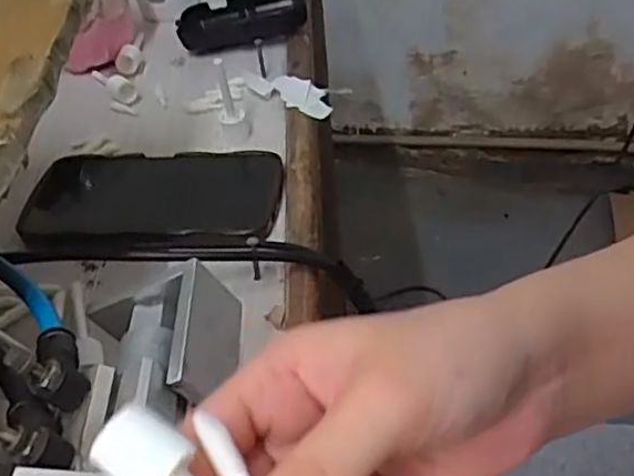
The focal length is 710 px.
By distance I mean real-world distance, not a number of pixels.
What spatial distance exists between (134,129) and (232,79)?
0.286ft

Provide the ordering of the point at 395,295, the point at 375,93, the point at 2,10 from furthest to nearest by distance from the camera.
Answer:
the point at 375,93, the point at 395,295, the point at 2,10

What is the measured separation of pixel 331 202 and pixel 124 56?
0.80 metres

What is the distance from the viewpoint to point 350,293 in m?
0.43

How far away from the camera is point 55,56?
34.2 cm

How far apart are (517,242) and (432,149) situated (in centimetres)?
27.9

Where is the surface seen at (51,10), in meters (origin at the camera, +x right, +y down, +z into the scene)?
(-0.136, -0.117, 0.363)

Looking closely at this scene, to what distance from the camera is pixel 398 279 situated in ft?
4.86

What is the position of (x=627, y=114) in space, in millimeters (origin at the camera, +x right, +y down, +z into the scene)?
(618, -245, 1404)

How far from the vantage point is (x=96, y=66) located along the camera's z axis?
588 mm

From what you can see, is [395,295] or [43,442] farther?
[395,295]

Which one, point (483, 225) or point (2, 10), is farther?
point (483, 225)

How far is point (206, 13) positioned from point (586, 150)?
1.06 meters

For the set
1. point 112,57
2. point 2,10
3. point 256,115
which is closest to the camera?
point 2,10

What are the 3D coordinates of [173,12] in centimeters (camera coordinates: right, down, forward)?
(-13.9, -21.7, 68.2)

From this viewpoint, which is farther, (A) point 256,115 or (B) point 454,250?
(B) point 454,250

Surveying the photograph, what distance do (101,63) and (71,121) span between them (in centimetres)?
6.1

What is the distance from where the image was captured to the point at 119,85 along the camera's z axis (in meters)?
0.57

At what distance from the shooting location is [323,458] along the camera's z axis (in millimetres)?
177

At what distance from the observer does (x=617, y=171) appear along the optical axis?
1.44m

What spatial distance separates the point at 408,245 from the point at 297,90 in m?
0.96

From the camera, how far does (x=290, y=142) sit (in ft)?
1.63

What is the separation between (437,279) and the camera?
151.7cm
